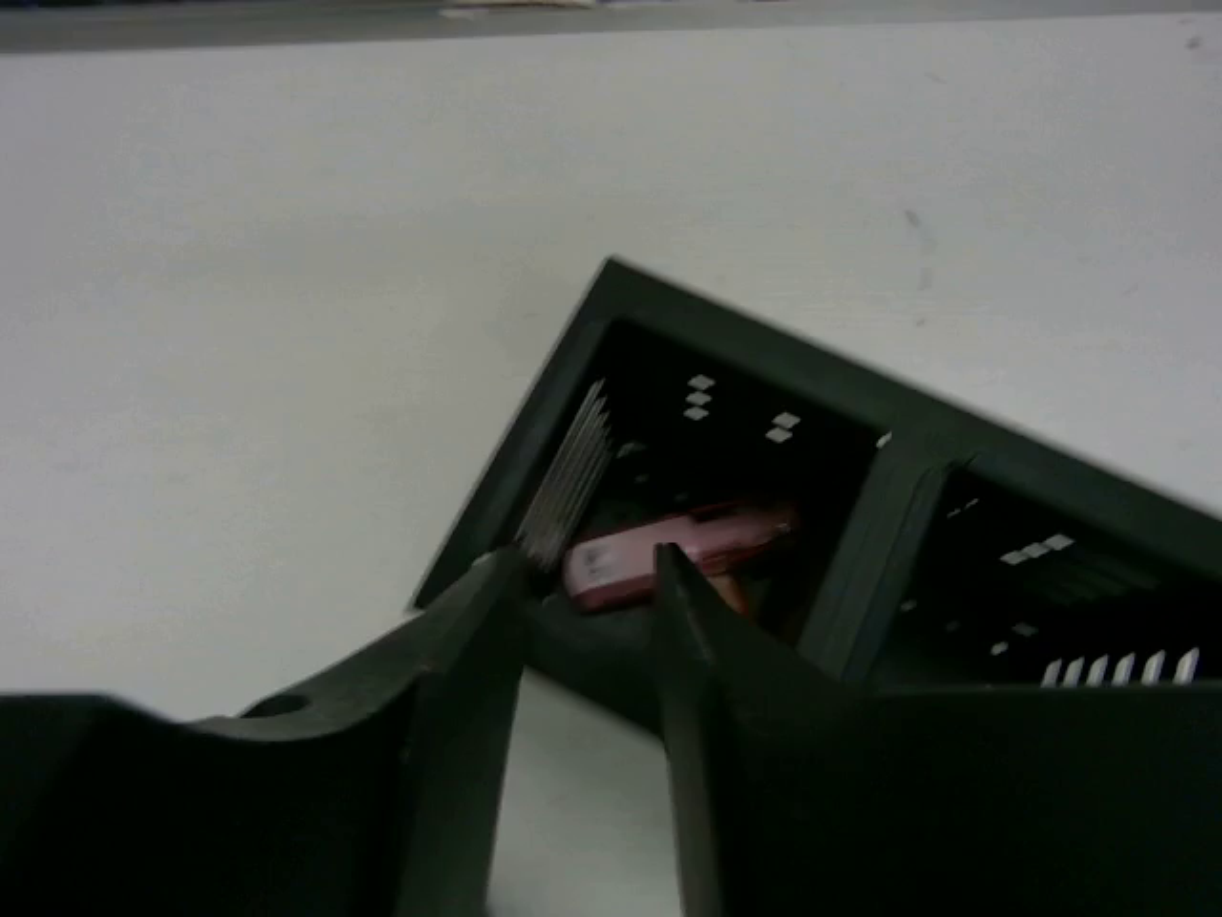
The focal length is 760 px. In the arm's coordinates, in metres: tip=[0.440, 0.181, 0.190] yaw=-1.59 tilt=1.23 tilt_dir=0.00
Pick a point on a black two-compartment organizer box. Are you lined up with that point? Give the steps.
Black two-compartment organizer box: pixel (961, 553)
Going straight down, the gripper lands at: (629, 651)
Offset right in the image ≈ 0.106 m
Offset up in the image ≈ 0.019 m
Image right, in the arm's axes = (cos(yaw), sin(yaw)) = (cos(-1.59), sin(-1.59)) = (-0.019, -1.000)
Image up, in the arm's axes = (-sin(yaw), cos(yaw)) = (1.000, -0.019)
Move = offset right × image right + offset up × image up = 0.106 × (-0.019, -1.000) + 0.019 × (1.000, -0.019) = (0.017, -0.106) m
Target = tip + move = (0.440, 0.181) + (0.017, -0.106) = (0.457, 0.075) m
Length of the move = √(0.017² + (-0.106)²) = 0.107 m
Lined up (within 0.02 m)? 0.107 ≥ 0.02, so no
